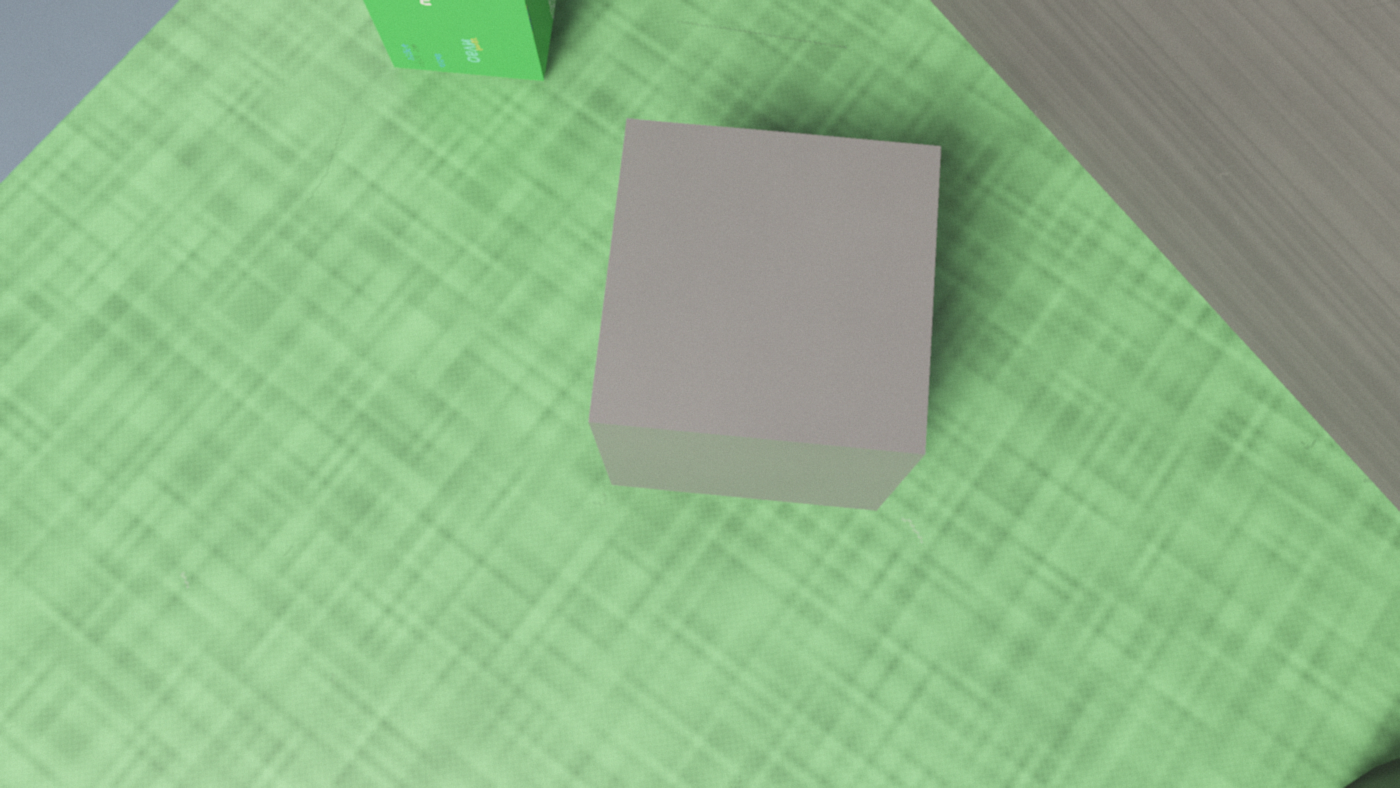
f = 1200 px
nearer the camera, pixel (202,42) or the block located at (767,314) - the block located at (767,314)
Euclidean the block located at (767,314)–pixel (64,175) - 0.182 m
pixel (1215,275) distance from viewpoint - 0.269 m
estimated 3D distance, pixel (1307,397) to pixel (1215,275) - 0.034 m
direct distance pixel (532,59)–pixel (1228,291) - 0.167 m
Distance (pixel (545,644), pixel (202,42)) - 0.170 m
